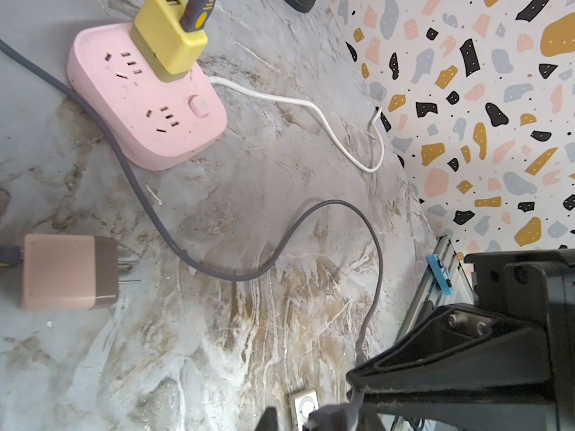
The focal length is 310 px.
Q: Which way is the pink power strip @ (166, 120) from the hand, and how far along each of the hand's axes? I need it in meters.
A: left 0.119 meters, then up 0.059 meters, then forward 0.199 meters
